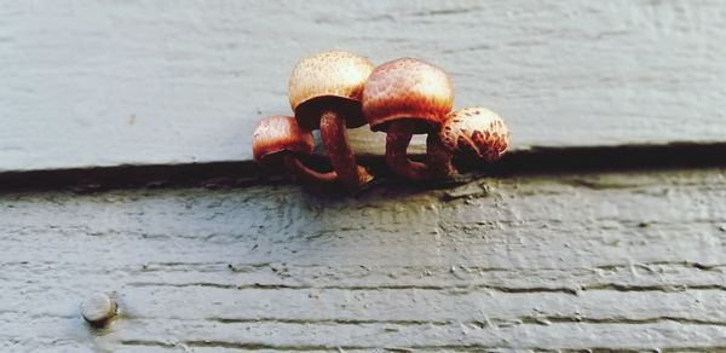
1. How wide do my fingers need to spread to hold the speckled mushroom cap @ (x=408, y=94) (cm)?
Approx. 2 centimeters.
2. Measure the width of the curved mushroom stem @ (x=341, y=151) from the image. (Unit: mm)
Approx. 5 millimeters.
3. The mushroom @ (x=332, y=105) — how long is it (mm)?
Approx. 30 millimeters.
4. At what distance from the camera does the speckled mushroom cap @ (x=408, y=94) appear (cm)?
Approx. 25 centimeters.
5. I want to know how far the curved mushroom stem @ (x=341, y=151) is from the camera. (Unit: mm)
Approx. 266 millimeters.
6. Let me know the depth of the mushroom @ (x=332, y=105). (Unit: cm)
Approx. 26 centimeters.
